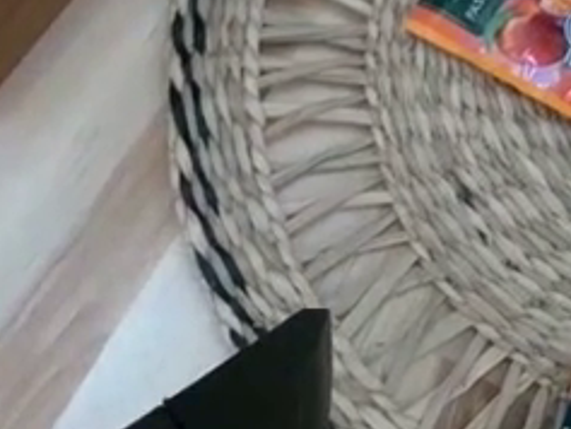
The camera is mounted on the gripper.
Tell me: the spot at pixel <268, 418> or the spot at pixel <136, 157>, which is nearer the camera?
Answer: The spot at pixel <268, 418>.
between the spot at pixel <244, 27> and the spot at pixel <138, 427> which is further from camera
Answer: The spot at pixel <244, 27>.
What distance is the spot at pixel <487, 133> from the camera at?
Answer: Around 10.0 in.
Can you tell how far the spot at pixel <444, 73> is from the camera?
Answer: Around 10.2 in.
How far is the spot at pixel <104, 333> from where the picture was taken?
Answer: Around 9.3 in.
